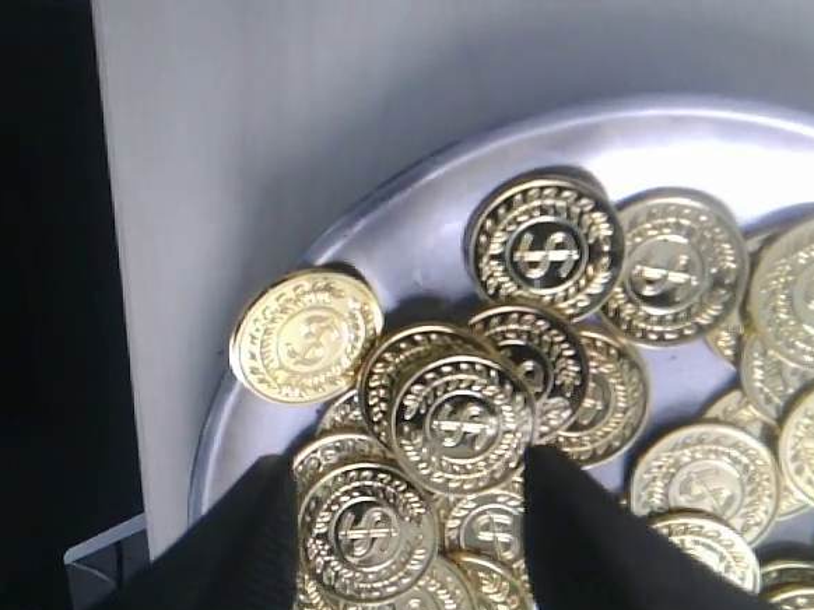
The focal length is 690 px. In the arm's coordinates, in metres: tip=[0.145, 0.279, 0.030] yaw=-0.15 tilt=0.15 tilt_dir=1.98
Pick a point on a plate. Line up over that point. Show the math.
Plate: pixel (736, 125)
Going straight down, the gripper lands at: (405, 415)
Error right in the image ≈ 0.064 m
Error up in the image ≈ 0.063 m
Image right, in the arm's axes = (cos(yaw), sin(yaw)) = (cos(-0.15), sin(-0.15)) = (0.989, -0.149)
Image up, in the arm's axes = (-sin(yaw), cos(yaw)) = (0.149, 0.989)
Move = error right × image right + error up × image up = 0.064 × (0.989, -0.149) + 0.063 × (0.149, 0.989) = (0.073, 0.053) m
Target = tip + move = (0.145, 0.279) + (0.073, 0.053) = (0.218, 0.332) m
Length of the move = √(0.073² + 0.053²) = 0.090 m
Already lined up (within 0.02 m)? 0.090 ≥ 0.02, so no
